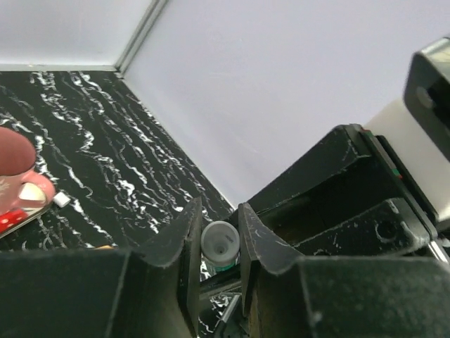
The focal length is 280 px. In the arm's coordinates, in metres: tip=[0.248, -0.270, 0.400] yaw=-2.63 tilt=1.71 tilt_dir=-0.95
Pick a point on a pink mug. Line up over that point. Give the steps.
Pink mug: pixel (17, 151)
Where the gripper would land: below the picture
Gap right in the picture ≈ -0.156 m
Gap up in the picture ≈ 0.209 m
Picture right, in the arm's axes = (cos(yaw), sin(yaw)) = (cos(-2.63), sin(-2.63)) = (-0.872, -0.490)
Picture up, in the arm's axes = (-sin(yaw), cos(yaw)) = (0.490, -0.872)
Move = gap right × picture right + gap up × picture up = -0.156 × (-0.872, -0.490) + 0.209 × (0.490, -0.872) = (0.238, -0.106) m
New position = tip + move = (0.248, -0.270) + (0.238, -0.106) = (0.486, -0.376) m
Distance to move = √(0.238² + (-0.106)²) = 0.261 m
Already lined up (within 0.02 m)? 0.261 ≥ 0.02, so no
